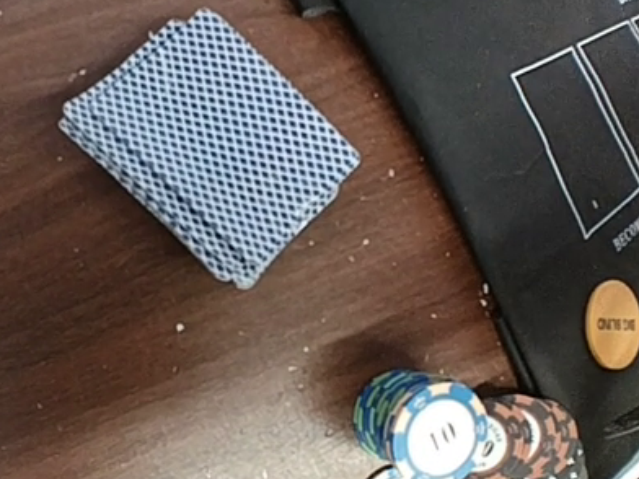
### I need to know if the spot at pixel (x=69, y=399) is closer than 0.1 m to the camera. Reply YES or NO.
NO

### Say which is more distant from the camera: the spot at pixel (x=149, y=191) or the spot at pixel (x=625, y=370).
the spot at pixel (x=625, y=370)

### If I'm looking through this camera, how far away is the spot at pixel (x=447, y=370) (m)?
about 0.242 m

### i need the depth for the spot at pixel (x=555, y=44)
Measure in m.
about 0.290 m

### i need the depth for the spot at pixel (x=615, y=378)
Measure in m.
about 0.267 m

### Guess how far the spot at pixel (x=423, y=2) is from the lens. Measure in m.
about 0.256 m

